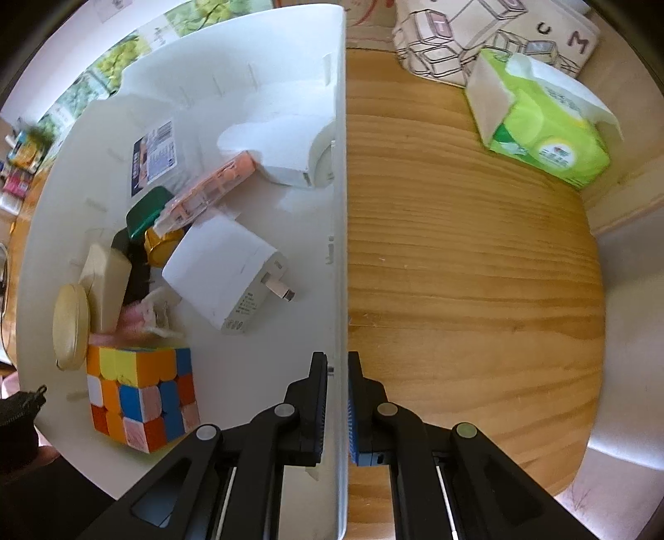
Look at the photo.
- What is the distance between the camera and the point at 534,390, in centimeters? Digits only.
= 17.9
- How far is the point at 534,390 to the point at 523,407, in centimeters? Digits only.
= 2.0
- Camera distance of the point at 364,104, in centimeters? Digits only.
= 23.0
